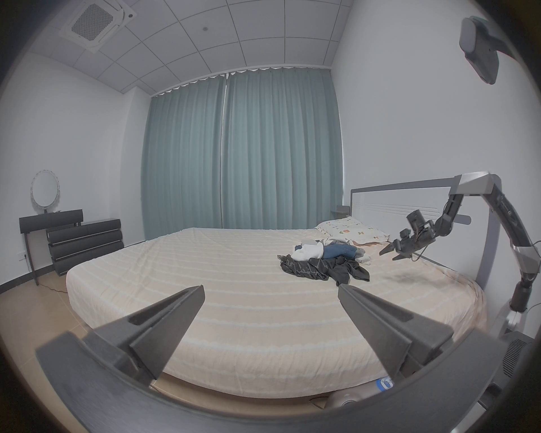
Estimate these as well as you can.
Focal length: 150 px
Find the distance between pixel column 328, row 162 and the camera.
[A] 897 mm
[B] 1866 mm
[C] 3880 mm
B
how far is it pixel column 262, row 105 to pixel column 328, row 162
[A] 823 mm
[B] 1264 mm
B
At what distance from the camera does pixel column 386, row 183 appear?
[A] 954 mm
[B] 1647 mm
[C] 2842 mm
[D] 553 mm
A
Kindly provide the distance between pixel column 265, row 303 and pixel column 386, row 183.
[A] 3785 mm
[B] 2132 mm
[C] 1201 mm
C
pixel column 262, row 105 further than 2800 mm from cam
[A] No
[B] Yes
A
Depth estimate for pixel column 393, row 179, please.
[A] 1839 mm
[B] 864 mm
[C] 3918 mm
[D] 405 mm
B
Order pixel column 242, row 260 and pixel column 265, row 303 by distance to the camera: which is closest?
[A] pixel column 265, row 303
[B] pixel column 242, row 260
A
